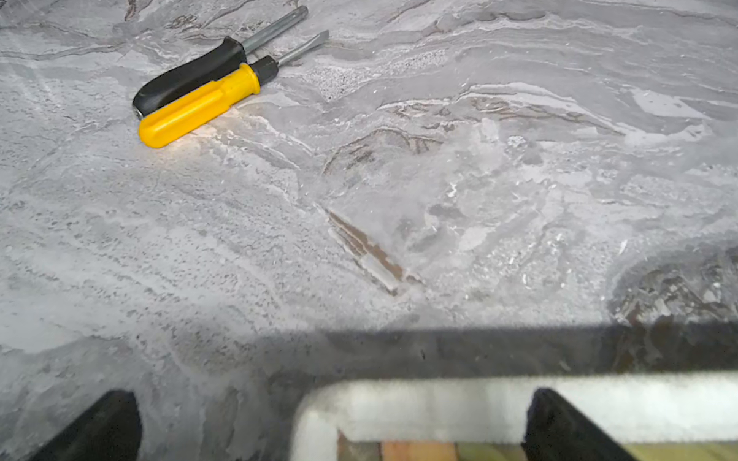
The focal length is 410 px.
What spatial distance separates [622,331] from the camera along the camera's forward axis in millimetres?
170

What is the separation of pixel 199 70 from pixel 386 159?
127 millimetres

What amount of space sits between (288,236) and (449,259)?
74mm

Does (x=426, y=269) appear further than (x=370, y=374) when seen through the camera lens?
Yes

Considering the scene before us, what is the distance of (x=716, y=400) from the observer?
0.15 metres

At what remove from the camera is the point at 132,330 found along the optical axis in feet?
0.55

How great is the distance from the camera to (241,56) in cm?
25.1

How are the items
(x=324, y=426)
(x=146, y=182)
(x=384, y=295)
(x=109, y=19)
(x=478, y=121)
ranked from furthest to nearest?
(x=109, y=19)
(x=478, y=121)
(x=146, y=182)
(x=384, y=295)
(x=324, y=426)

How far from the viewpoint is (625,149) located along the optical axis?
21.9 centimetres

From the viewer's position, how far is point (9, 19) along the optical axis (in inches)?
12.02

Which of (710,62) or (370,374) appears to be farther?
(710,62)

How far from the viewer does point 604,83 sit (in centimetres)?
24.9

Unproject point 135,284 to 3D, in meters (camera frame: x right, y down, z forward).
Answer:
(-0.105, 0.022, 0.179)

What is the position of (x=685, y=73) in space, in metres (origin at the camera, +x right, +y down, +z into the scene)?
(0.185, -0.088, 0.252)

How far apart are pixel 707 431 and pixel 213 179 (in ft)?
0.71

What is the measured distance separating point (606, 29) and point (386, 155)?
0.18 m

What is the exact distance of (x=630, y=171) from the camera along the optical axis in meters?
0.21

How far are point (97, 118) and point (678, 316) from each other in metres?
0.31

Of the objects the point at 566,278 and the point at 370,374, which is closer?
the point at 370,374

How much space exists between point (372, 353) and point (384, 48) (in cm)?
19.2

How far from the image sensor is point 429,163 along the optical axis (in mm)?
216

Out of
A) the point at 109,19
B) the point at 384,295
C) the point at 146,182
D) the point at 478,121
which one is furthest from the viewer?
the point at 109,19

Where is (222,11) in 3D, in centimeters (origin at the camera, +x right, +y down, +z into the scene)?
(-11.7, -16.4, 30.4)
